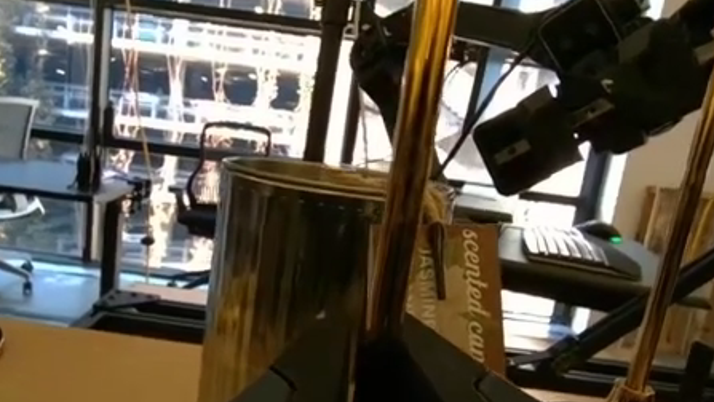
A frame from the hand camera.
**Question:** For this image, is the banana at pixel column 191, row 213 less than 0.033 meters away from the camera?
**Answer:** I can't answer that: there isn't a banana in the photo.

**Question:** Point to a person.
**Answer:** I'd need a view that shows the person, and this one doesn't.

**Question:** In the actual world, the gold candlestick at pixel column 416, row 136 is how far from the spot at pixel column 582, row 134? Use meters.
**Answer:** ~0.355 meters

